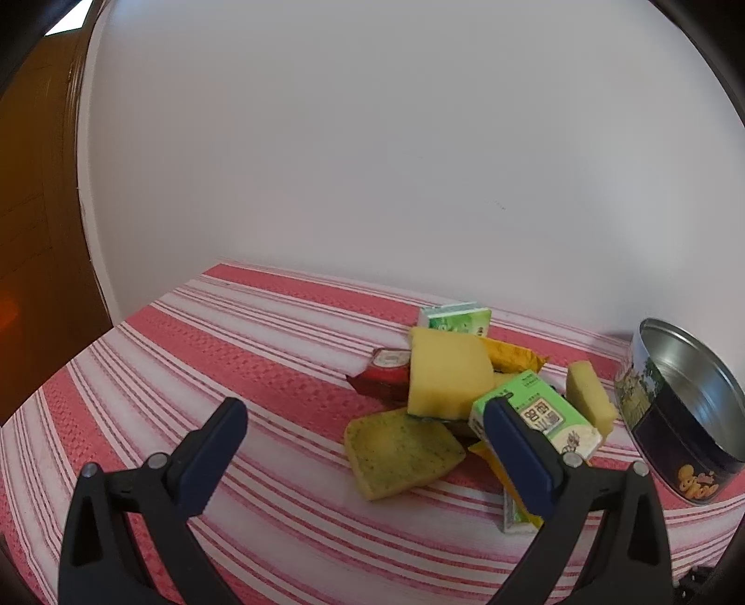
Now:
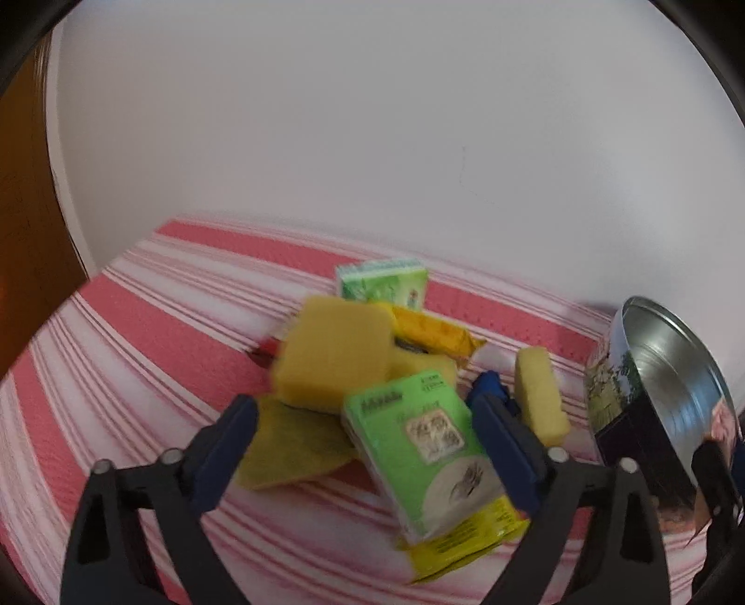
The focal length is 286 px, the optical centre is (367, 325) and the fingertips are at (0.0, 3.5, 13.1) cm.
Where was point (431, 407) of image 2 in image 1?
[534, 397]
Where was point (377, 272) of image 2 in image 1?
[453, 312]
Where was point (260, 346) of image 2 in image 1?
[357, 376]
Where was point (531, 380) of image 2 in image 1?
[582, 384]
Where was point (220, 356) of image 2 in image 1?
[311, 387]
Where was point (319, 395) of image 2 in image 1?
[449, 402]
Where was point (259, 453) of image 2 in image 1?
[384, 462]
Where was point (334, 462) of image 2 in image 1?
[452, 461]
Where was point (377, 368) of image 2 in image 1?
[488, 377]
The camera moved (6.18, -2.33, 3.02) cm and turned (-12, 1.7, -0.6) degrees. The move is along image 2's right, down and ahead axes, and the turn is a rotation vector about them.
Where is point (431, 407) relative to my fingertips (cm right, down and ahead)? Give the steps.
Match in image 1: (534, 397)
Lens distortion: too large to triangulate
Estimated depth ≈ 12.6 cm
Right of the camera = (x − centre x) × depth ÷ focal length = (431 − 367) × 12.6 ÷ 286 = 2.8 cm
Down from the camera = (y − centre y) × depth ÷ focal length = (407 − 325) × 12.6 ÷ 286 = 3.6 cm
Offset = (right, down, depth) − fingertips = (2.8, 3.6, 12.6) − (0.0, 3.5, 13.1) = (2.8, 0.1, -0.5) cm
Between the fingers? maybe
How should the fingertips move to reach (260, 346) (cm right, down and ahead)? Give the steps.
Match in image 1: (357, 376)
Lens distortion: too large to triangulate
Estimated depth ≈ 19.9 cm
Right of the camera ≈ -7.9 cm
Down from the camera ≈ 1.5 cm
Offset = (right, down, depth) − fingertips = (-7.9, 1.5, 19.9) − (0.0, 3.5, 13.1) = (-7.9, -2.0, 6.8) cm
Between the fingers? no
